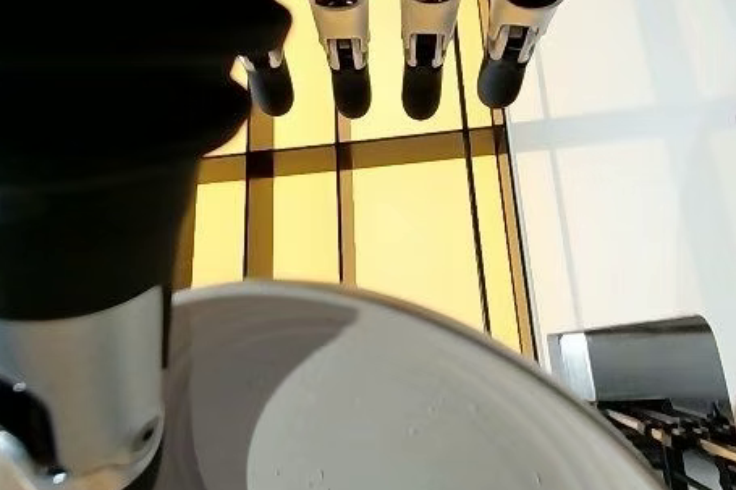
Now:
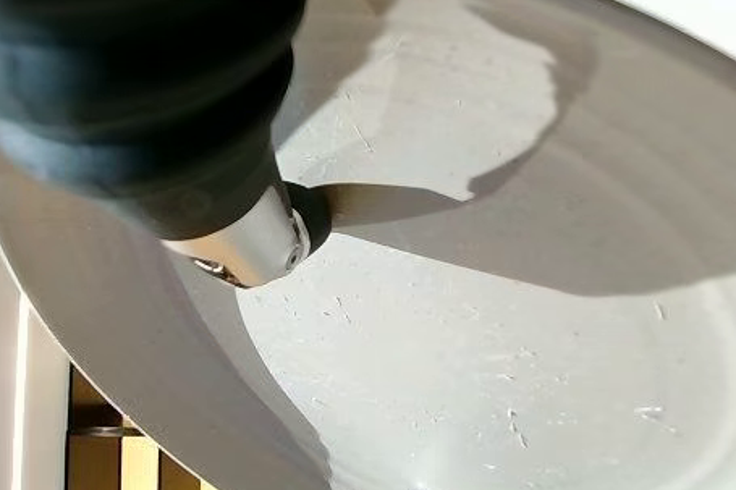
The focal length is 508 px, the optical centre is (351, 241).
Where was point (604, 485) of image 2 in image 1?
out of view
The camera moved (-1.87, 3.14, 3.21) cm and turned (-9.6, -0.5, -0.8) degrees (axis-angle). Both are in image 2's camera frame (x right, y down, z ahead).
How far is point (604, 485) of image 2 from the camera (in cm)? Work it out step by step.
Match in image 1: out of view, so can't triangulate
Depth: about 13.5 cm
